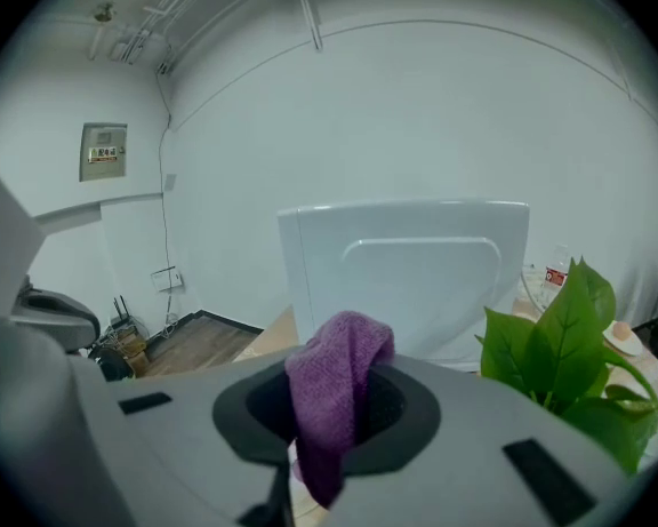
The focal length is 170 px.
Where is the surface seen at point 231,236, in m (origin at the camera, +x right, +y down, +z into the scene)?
(-0.756, -0.212, 1.221)

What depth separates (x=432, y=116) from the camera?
0.59 m

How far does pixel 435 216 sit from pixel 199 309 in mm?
2360

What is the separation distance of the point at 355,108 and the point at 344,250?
3.074 ft

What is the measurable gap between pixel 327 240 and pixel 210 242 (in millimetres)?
1543

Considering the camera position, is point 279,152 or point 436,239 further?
point 279,152

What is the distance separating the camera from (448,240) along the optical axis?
155mm

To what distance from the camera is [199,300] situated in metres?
1.69

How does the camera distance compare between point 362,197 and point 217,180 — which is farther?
point 217,180

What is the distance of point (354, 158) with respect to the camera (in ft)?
2.59

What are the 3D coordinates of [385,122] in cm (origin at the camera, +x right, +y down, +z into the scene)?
(27.7, -68.7, 68.1)

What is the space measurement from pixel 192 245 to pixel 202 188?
1.961ft

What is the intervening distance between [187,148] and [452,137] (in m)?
2.00

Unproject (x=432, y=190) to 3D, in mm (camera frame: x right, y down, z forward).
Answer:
(495, -350, 717)

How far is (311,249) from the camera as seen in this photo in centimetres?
20.1

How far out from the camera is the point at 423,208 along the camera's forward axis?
0.15m

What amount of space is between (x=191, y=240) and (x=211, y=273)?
16.12 inches

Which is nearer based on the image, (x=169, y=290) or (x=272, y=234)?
(x=272, y=234)

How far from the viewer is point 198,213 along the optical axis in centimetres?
128.1

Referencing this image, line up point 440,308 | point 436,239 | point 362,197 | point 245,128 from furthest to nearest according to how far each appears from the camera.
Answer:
point 245,128, point 362,197, point 440,308, point 436,239

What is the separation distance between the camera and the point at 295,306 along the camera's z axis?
238 millimetres

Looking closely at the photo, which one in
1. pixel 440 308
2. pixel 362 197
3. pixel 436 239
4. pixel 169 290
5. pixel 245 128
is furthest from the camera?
pixel 169 290

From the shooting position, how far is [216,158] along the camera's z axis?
105.5cm
